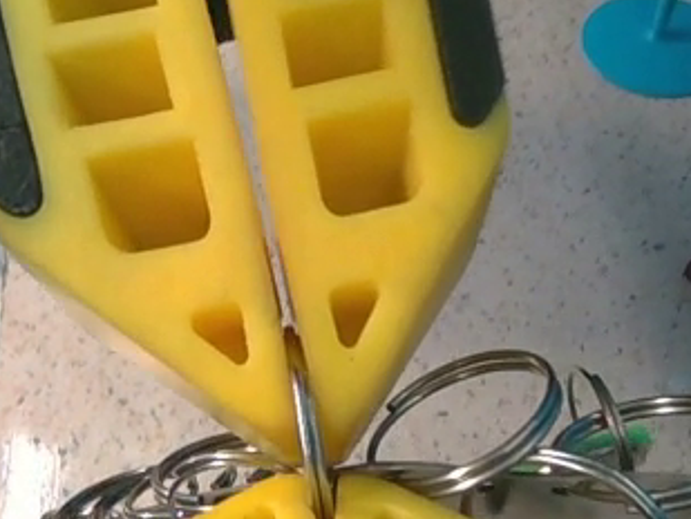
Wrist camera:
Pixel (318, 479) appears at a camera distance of 8.5 cm.
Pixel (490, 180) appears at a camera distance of 8.8 cm.
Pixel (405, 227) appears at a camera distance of 8.6 cm.
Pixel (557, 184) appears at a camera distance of 41.1 cm.
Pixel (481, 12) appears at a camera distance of 8.7 cm.
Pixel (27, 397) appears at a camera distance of 36.8 cm.
